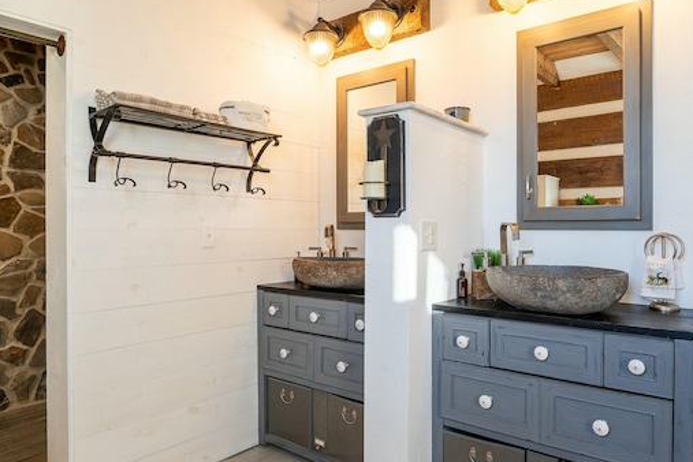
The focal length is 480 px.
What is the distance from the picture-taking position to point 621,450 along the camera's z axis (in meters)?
1.51

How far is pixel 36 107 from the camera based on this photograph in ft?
10.9

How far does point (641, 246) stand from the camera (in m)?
1.90

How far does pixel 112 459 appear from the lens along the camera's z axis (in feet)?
7.14

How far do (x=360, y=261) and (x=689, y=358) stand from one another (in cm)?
143

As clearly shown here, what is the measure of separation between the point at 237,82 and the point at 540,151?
1625 millimetres

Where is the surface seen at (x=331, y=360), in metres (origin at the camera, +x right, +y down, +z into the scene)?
(-0.07, 0.64, 2.39)

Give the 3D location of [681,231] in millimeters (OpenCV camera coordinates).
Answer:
(1324, 3, 1816)

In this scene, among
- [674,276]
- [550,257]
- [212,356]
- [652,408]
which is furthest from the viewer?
[212,356]

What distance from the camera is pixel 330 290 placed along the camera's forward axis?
2.51 metres

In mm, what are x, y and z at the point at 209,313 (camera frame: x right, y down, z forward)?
(-694, 424, 2533)

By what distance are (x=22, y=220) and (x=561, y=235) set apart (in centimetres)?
327

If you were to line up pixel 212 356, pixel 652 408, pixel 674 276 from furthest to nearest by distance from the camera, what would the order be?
pixel 212 356 → pixel 674 276 → pixel 652 408

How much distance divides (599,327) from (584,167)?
0.80 metres

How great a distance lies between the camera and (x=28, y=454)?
106 inches

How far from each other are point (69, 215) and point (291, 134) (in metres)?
1.30

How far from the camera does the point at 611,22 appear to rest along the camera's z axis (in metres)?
1.97

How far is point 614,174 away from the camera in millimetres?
1961

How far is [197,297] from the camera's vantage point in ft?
8.14

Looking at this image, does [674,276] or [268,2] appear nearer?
[674,276]

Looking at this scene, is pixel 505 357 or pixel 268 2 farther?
pixel 268 2

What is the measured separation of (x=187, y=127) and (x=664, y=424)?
226cm
